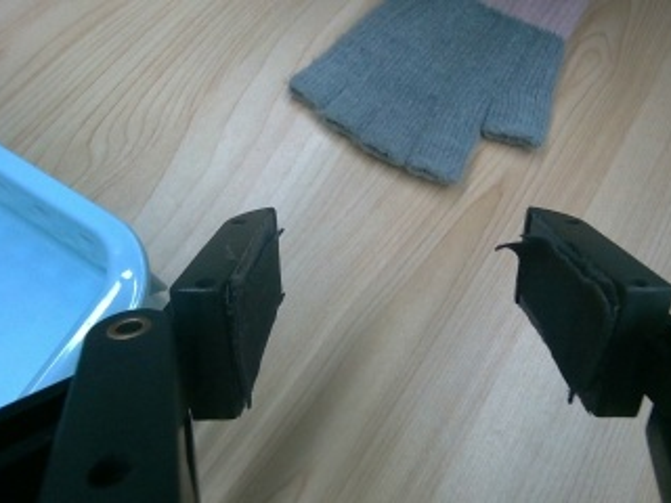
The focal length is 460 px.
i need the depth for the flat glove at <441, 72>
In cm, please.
In this image, the depth of the flat glove at <441, 72> is roughly 21.9 centimeters.

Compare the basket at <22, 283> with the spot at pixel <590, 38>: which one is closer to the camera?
The basket at <22, 283> and the spot at pixel <590, 38> differ in depth, and the closer of them is the basket at <22, 283>.

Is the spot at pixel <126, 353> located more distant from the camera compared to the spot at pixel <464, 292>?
Nope.

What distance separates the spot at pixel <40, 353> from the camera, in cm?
The spot at pixel <40, 353> lies at roughly 17.6 centimeters from the camera.

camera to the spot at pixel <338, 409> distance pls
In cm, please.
Relative to the camera, the spot at pixel <338, 409> sits at a depth of 16.8 centimeters.

